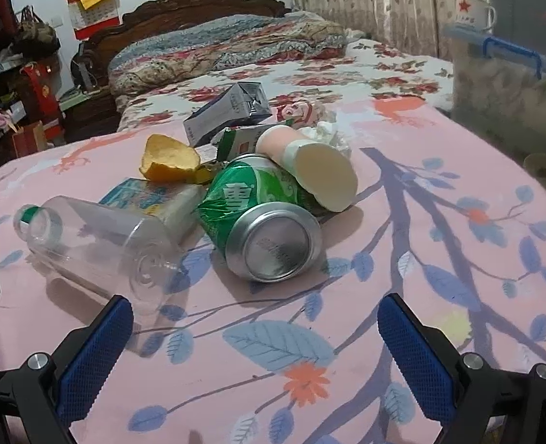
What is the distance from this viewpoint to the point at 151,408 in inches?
5.57

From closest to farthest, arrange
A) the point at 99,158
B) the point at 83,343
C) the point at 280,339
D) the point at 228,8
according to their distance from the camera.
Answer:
the point at 83,343, the point at 280,339, the point at 99,158, the point at 228,8

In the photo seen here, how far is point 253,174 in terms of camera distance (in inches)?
9.37

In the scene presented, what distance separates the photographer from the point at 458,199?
27.3 cm

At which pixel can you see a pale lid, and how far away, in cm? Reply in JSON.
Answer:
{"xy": [311, 164], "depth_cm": 23.7}

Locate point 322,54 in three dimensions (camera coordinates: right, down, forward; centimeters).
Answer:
(28.5, -91.9, 144.5)

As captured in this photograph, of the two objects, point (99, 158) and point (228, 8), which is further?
point (228, 8)

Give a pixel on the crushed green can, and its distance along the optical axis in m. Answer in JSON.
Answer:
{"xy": [260, 217], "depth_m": 0.184}

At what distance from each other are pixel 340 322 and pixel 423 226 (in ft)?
0.420

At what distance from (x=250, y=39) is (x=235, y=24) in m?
0.396

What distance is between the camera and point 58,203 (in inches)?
8.09

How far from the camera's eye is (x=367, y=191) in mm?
297

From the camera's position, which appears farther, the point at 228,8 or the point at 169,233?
the point at 228,8

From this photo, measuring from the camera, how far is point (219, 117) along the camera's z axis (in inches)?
13.37

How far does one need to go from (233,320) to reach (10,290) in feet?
0.789

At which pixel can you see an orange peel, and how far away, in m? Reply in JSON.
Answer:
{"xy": [171, 159], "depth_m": 0.296}

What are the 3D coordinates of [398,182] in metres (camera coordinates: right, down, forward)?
(0.137, -0.042, 0.304)

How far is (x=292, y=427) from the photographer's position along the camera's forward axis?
0.133 meters

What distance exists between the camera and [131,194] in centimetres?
26.6

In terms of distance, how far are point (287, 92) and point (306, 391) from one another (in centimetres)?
92.1
